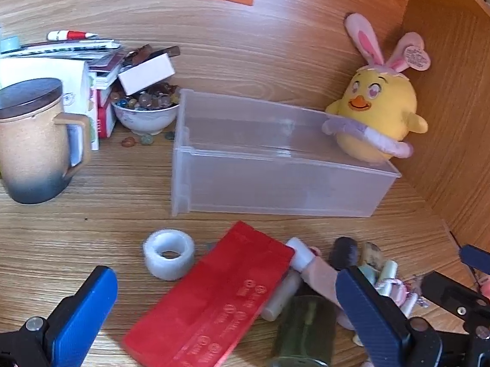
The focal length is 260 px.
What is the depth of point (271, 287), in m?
0.169
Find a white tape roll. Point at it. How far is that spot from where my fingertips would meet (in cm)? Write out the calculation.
Where the fingertips would meet: pixel (226, 261), depth ≈ 13.1 cm
White tape roll: pixel (163, 240), depth ≈ 20.6 cm
Ahead = object depth - fingertip depth = 20.6 - 13.1 = 7.5 cm
Right of the fingertips ≈ -5.1 cm
Down from the fingertips ≈ 0.3 cm
Straight-line distance = √(ahead² + right² + down²) = √(7.5² + (-5.1)² + 0.3²) = 9.1 cm
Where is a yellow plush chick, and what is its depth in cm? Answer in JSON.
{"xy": [380, 99], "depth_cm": 34.7}
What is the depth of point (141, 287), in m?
0.189
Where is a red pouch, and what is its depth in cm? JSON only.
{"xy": [195, 327], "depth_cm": 14.4}
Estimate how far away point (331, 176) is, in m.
0.250
